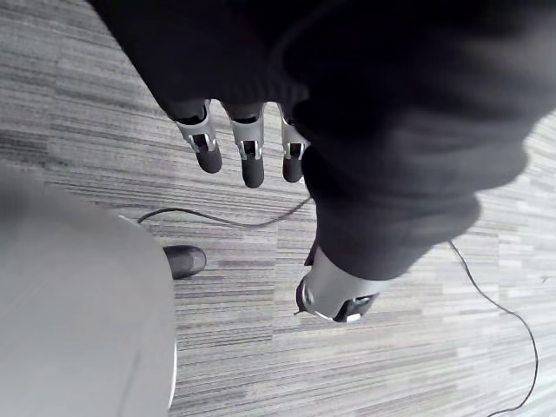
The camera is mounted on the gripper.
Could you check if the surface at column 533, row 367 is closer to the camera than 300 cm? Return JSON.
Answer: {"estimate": true}
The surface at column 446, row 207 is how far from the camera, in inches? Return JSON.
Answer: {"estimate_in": 3.3}
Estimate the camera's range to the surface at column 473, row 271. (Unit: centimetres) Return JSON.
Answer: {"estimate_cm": 95.3}
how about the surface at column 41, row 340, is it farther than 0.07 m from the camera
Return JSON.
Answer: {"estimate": true}
